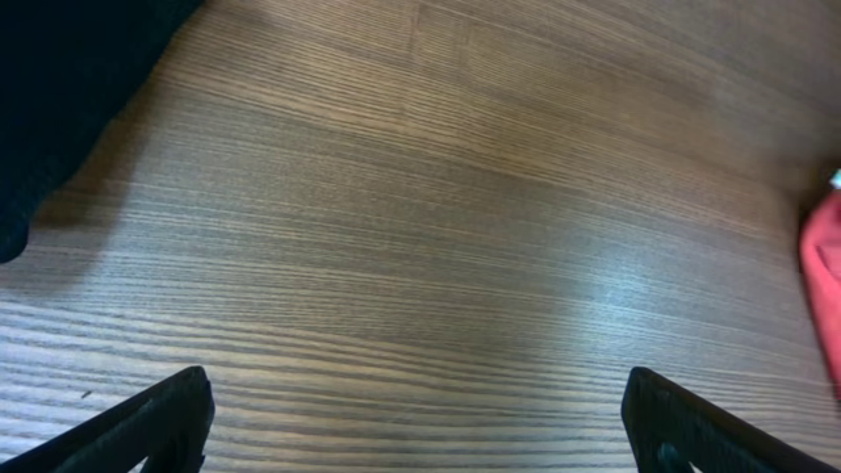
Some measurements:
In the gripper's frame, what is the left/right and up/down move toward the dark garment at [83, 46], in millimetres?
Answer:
Move the gripper 142 mm left and 66 mm up.
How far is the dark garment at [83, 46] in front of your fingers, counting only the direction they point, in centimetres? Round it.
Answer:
Still 12 cm.
